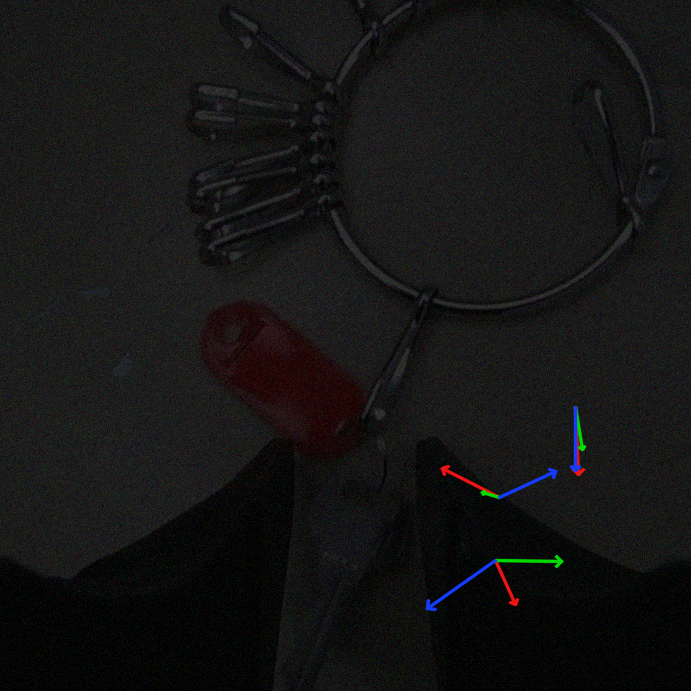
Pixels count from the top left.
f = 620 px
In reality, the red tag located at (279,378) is 0.9 in wide.
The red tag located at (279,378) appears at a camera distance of 6.0 in.
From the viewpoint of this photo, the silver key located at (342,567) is 5.7 in away.
